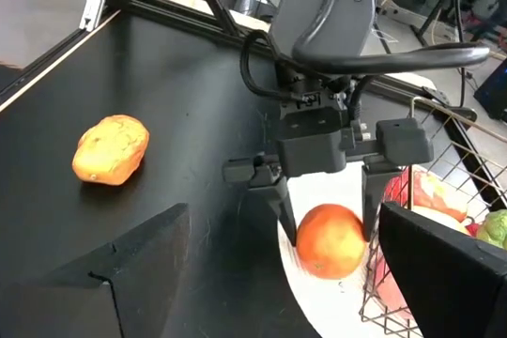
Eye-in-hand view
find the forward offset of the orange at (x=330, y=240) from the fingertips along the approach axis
~14.3 cm
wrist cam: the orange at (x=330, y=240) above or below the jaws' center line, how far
Down by 10.5 cm
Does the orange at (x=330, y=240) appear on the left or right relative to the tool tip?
Right
